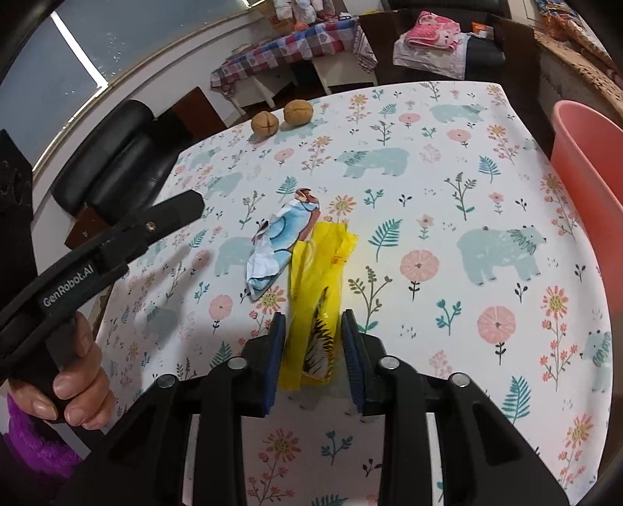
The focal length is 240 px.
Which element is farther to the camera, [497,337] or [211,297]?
[211,297]

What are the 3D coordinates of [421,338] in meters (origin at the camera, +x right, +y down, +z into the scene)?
(0.056, 0.042, 0.110)

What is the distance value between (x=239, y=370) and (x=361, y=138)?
0.715 ft

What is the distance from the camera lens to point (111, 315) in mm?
227

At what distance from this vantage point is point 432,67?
784mm

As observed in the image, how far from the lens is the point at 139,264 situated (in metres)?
0.253

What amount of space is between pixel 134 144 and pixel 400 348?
5.104ft

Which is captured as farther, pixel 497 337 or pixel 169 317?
pixel 169 317

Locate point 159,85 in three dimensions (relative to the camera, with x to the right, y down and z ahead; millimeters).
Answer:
(-1090, -1223, 1118)

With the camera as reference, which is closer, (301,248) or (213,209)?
(301,248)

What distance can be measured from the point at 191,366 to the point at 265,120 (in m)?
0.269

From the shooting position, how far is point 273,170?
23.2 cm

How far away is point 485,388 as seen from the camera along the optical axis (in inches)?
3.21

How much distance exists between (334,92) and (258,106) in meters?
0.752

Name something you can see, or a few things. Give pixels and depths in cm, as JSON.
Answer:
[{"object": "yellow wrapper", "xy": [317, 280], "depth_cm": 13.0}]

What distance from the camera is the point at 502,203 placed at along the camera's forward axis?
0.125 m

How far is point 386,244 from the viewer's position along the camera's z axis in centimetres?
14.6

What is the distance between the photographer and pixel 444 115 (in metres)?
0.187
